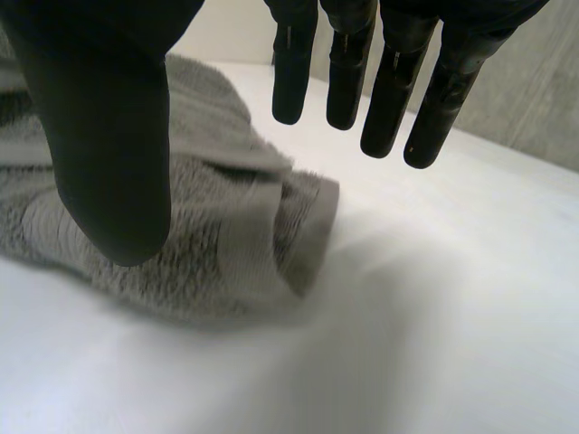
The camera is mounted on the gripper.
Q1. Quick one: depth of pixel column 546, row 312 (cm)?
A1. Around 20.0 cm

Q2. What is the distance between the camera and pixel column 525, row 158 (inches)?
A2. Around 21.1 in

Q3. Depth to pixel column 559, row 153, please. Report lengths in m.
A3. Around 0.534 m

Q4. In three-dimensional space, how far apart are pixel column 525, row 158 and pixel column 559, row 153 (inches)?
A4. Around 2.0 in

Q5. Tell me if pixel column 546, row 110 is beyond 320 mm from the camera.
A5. Yep

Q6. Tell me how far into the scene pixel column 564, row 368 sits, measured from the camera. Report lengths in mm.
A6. Around 164 mm

